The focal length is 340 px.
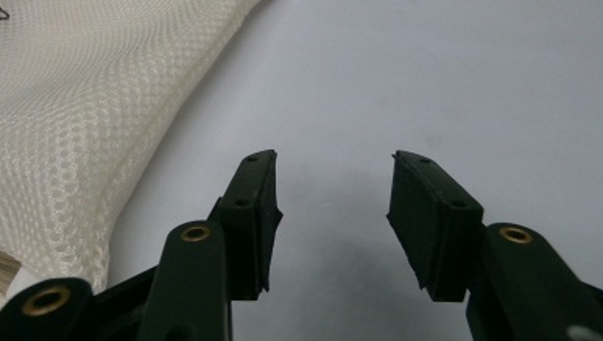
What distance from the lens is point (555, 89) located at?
0.159m

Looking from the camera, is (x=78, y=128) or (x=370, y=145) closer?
(x=78, y=128)

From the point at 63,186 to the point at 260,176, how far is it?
0.075 meters

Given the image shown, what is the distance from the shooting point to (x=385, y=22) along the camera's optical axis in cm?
19.8

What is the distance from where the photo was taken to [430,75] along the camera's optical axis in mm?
171

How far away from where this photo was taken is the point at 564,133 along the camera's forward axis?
0.145 metres

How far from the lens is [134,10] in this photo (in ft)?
0.690

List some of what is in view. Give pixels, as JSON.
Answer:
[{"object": "mesh", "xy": [69, 103]}]

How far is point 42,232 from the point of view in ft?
0.361

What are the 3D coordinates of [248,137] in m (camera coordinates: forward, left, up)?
(0.159, 0.025, 0.015)

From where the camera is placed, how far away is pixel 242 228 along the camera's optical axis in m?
0.074

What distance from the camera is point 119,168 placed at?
0.130m

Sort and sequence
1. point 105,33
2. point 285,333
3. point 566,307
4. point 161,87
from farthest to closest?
point 105,33 > point 161,87 > point 285,333 > point 566,307

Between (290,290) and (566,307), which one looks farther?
(290,290)

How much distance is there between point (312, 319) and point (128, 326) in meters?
0.065

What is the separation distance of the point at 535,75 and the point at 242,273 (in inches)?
6.78

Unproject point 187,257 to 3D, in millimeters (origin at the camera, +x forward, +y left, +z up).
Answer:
(63, 21, -16)

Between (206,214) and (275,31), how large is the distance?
4.78 inches
